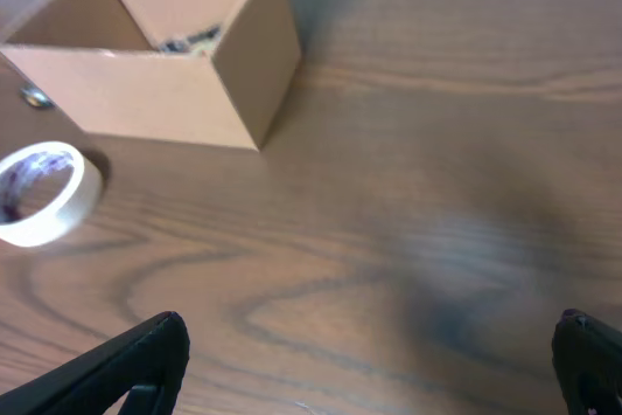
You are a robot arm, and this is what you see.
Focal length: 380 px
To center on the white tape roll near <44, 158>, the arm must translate left.
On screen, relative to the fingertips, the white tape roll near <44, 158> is higher.
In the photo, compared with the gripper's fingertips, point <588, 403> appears lower.
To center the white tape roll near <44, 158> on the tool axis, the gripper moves 11.6 inches left and 1.3 inches down.
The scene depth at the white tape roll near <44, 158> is 13.4 inches.
